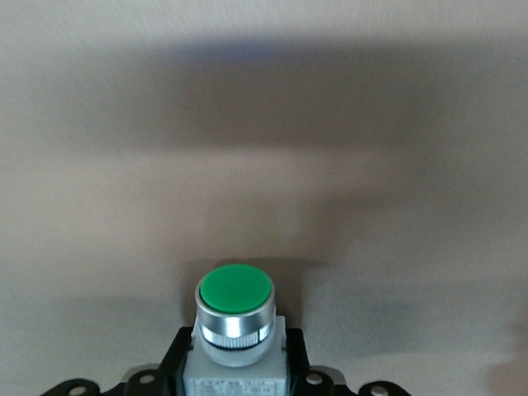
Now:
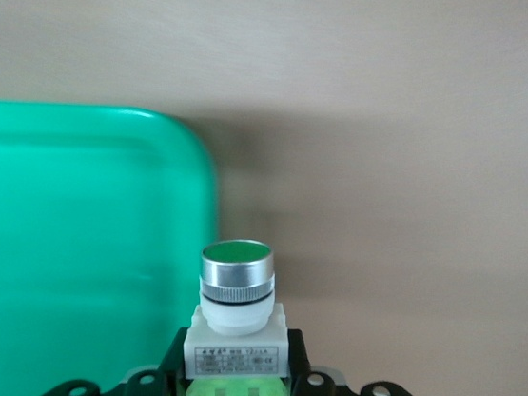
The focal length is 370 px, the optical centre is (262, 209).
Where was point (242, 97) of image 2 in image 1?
out of view
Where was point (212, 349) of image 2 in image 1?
moved
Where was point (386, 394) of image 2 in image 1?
on the gripper
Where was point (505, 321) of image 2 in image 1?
out of view
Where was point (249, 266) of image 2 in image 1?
moved
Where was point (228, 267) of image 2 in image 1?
moved
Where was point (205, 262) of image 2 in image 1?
moved
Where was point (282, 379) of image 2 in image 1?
moved
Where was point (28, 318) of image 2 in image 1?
out of view
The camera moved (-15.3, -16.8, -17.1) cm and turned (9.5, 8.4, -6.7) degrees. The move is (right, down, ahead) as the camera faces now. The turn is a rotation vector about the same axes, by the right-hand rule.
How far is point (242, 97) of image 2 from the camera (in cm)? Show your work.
Same point in image 1: out of view, so can't triangulate
Depth ≈ 20.3 cm
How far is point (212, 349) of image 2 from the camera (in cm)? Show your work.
Same point in image 1: it moved, so can't triangulate
Depth ≈ 13.6 cm
